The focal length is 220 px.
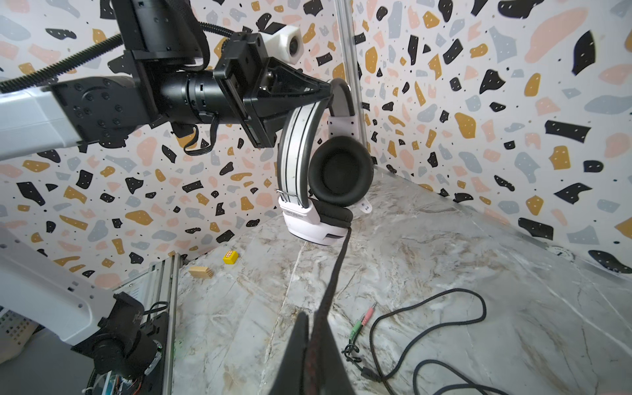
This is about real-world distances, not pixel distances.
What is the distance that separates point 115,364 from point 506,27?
2.690 feet

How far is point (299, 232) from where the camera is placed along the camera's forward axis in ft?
0.89

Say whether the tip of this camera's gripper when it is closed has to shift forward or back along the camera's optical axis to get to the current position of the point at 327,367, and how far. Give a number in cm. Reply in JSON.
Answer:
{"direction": "back", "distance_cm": 3.0}

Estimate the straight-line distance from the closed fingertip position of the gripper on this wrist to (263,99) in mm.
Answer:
195

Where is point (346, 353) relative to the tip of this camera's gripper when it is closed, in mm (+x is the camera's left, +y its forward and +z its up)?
(-58, 270, -192)

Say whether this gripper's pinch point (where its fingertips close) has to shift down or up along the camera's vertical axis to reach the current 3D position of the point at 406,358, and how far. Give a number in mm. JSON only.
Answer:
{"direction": "down", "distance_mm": 185}

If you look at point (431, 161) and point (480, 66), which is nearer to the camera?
point (480, 66)

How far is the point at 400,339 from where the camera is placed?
0.36 meters

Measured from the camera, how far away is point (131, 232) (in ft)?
2.08

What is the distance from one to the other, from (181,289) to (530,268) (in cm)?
76.6

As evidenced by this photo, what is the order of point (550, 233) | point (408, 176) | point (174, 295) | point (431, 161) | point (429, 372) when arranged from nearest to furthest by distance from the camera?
point (429, 372), point (550, 233), point (174, 295), point (431, 161), point (408, 176)

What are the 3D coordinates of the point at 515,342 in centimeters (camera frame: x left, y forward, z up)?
(-29.8, 32.3, -20.1)

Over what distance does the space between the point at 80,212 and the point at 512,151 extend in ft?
3.29

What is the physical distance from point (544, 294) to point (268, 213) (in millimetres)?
699

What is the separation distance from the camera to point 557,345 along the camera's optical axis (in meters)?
0.31

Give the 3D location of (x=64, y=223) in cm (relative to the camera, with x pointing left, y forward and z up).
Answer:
(62.4, 56.0, -6.5)

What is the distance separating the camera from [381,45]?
23.77 inches

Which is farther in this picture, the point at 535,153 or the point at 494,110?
the point at 494,110

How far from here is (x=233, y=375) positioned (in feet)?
1.26

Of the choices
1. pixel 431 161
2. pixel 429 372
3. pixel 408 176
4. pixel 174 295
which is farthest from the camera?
pixel 408 176

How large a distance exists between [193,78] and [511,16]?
498mm

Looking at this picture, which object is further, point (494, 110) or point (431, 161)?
point (431, 161)

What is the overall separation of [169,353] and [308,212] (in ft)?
1.45

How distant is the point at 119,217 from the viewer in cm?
60.8

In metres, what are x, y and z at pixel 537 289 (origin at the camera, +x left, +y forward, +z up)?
(-0.378, 0.370, -0.146)

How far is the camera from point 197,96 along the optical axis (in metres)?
0.24

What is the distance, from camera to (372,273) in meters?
0.47
